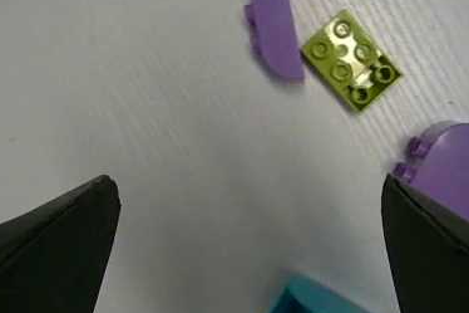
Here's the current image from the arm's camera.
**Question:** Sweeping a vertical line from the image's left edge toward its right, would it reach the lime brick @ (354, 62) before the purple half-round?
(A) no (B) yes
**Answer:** (A) no

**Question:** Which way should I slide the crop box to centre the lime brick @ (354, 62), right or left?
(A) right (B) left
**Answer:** (A) right

